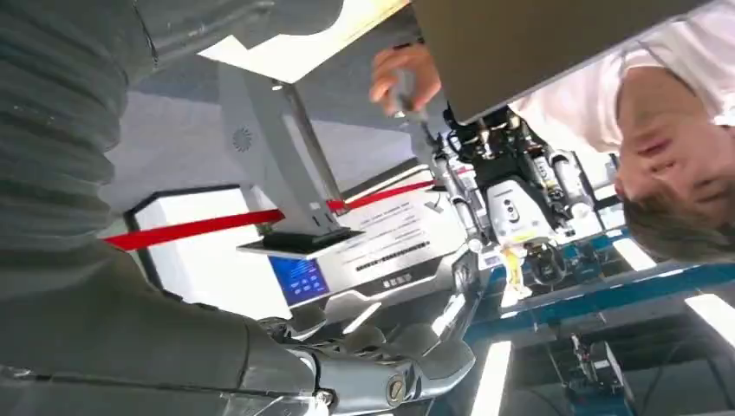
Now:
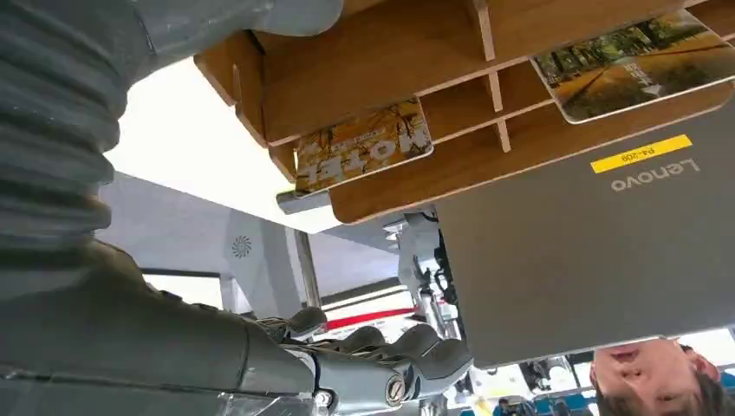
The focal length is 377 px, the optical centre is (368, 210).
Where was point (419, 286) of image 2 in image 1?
[432, 152]
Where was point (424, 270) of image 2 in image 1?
[435, 136]
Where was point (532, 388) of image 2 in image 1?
[555, 228]
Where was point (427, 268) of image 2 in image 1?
[438, 133]
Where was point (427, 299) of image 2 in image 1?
[443, 163]
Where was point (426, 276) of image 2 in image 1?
[438, 141]
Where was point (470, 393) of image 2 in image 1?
[495, 243]
